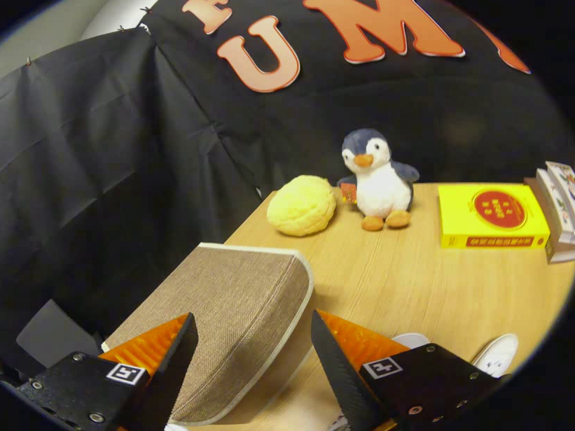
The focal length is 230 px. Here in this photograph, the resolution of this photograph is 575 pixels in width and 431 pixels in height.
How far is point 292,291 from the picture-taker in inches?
9.93

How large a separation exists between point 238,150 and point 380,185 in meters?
0.727

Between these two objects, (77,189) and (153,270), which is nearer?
(77,189)

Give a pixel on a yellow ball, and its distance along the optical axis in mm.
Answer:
[300,205], 513 mm

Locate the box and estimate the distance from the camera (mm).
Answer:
(229, 312), 225 mm

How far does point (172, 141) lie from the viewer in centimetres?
88.8

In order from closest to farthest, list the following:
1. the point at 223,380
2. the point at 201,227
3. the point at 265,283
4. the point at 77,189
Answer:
1. the point at 223,380
2. the point at 265,283
3. the point at 77,189
4. the point at 201,227

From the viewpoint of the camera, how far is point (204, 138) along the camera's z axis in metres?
0.946

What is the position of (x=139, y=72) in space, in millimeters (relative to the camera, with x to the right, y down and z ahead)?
(-638, -786, 696)

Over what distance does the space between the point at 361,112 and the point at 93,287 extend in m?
1.207

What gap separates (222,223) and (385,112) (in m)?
0.858

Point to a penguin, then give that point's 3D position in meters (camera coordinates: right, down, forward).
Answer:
[379, 180], at (0.198, -0.086, 0.459)

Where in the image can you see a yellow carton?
(492, 215)

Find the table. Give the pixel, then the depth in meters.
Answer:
(424, 290), 0.315 meters

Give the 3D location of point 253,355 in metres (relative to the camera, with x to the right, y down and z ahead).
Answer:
(-0.029, 0.164, 0.192)

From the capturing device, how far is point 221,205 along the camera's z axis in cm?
102.7

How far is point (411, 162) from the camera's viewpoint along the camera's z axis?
0.646 meters

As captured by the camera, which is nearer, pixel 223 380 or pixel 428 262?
pixel 223 380

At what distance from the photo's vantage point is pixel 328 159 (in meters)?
0.842

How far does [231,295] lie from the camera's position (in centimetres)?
24.8

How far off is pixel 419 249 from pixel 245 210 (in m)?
0.847

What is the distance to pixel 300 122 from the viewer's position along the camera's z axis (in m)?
0.782
